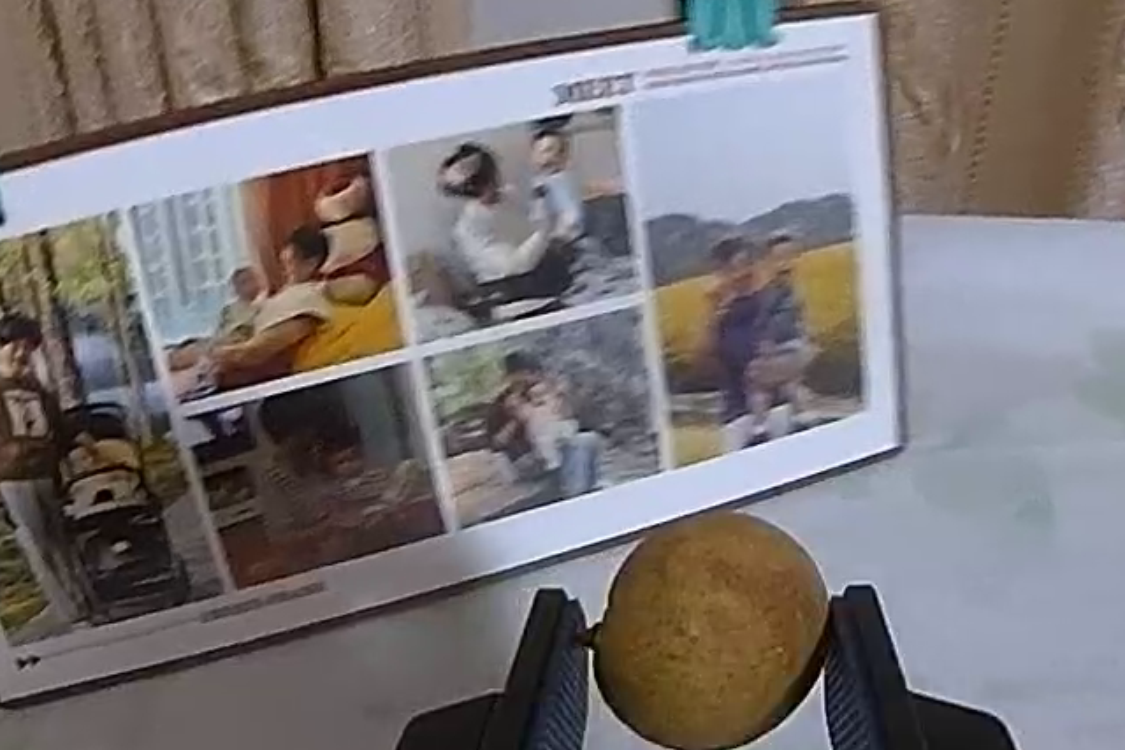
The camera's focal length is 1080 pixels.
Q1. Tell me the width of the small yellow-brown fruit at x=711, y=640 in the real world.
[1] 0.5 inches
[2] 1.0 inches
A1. [2] 1.0 inches

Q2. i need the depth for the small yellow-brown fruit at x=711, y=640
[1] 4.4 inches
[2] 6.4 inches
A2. [1] 4.4 inches

